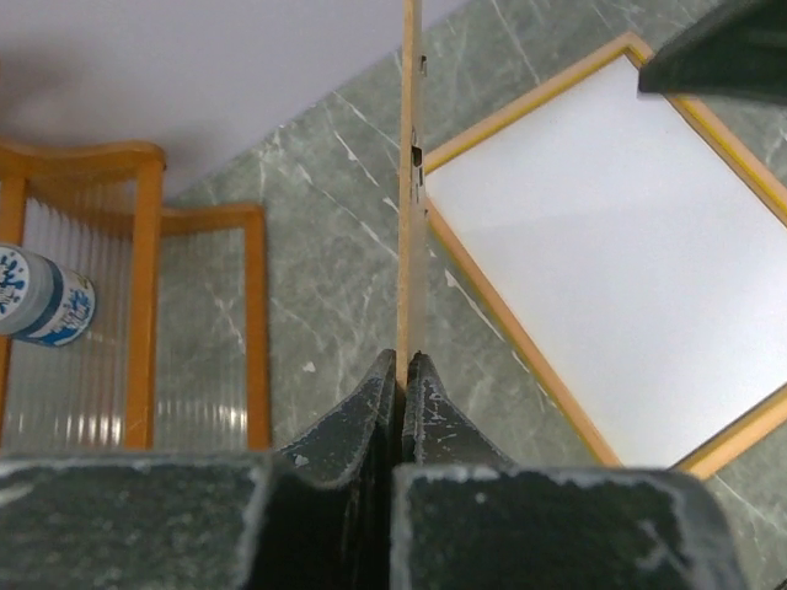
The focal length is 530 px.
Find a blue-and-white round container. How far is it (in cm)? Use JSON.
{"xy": [23, 298], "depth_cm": 37.3}
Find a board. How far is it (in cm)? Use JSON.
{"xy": [672, 304], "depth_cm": 55.5}
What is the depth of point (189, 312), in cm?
58.8
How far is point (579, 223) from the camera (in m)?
0.581
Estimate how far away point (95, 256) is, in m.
0.468
